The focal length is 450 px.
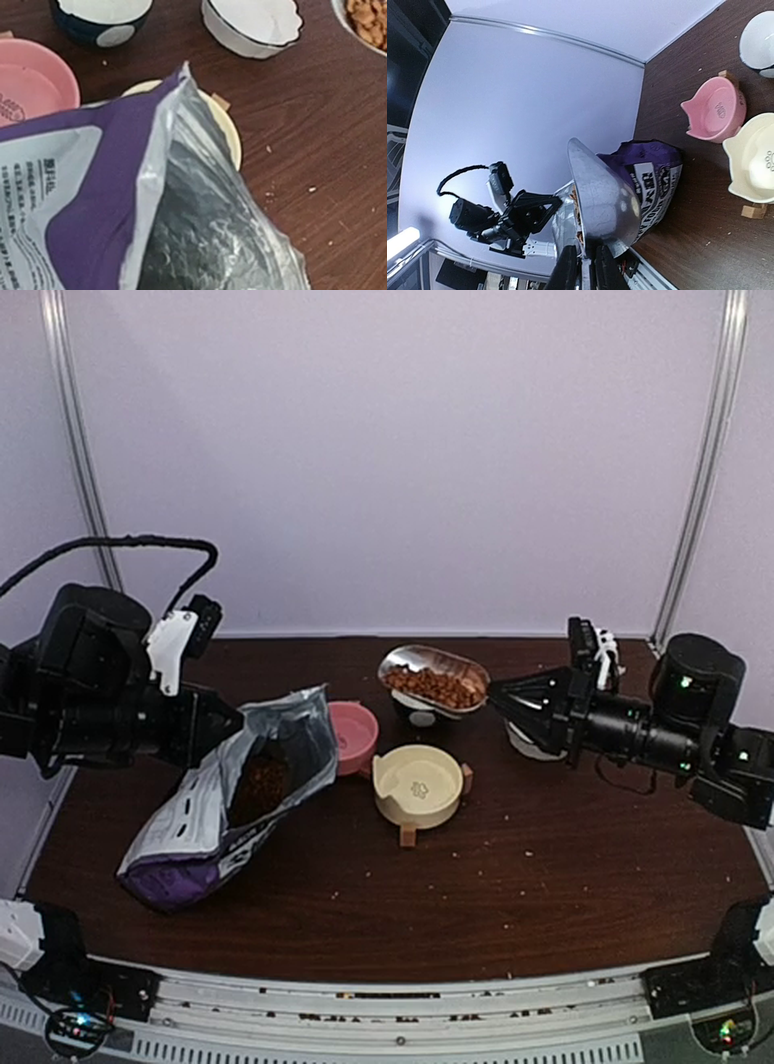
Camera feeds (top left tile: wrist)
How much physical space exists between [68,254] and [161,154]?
44mm

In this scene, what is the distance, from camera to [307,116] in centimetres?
55.6

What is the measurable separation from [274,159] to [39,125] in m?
0.361

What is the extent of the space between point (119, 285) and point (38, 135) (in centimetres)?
9.6

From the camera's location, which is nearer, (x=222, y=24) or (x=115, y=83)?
(x=115, y=83)

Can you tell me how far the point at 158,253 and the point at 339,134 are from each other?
47.1cm

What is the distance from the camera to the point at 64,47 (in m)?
0.472

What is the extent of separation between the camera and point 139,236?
0.110 metres

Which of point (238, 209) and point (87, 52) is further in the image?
point (87, 52)

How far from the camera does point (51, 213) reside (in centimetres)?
16.2

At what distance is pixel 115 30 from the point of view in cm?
43.6

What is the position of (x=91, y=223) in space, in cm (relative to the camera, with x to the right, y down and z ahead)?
(-3.1, 2.4, 13.5)

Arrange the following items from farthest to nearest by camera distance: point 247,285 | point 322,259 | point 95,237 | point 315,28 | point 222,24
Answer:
point 315,28, point 222,24, point 322,259, point 247,285, point 95,237

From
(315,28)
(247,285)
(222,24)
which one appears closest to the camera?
(247,285)

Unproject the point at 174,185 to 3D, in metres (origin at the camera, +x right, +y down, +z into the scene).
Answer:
(-0.006, 0.014, 0.154)

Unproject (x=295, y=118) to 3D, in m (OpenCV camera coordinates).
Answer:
(0.126, -0.033, 0.547)

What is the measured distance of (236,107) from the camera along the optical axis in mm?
519

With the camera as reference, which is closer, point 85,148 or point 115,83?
point 85,148

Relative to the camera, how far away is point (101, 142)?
0.531 feet

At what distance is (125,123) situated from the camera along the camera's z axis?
0.156 meters

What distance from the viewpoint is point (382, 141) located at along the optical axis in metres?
0.593

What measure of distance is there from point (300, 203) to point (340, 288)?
104 mm

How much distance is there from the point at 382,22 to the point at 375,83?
1.677 feet
